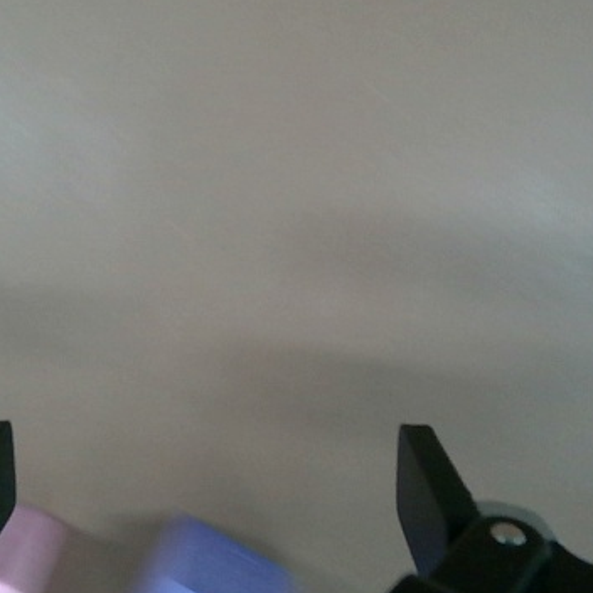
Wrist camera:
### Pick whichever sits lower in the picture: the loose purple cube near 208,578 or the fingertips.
the loose purple cube near 208,578

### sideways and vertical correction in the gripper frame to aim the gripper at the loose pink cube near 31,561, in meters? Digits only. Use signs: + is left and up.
(0.085, -0.102)

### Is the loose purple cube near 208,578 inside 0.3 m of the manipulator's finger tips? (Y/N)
Y

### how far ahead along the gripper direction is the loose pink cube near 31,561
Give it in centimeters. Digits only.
11.4

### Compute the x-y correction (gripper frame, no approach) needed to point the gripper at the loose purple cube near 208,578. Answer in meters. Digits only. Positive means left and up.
(0.007, -0.107)

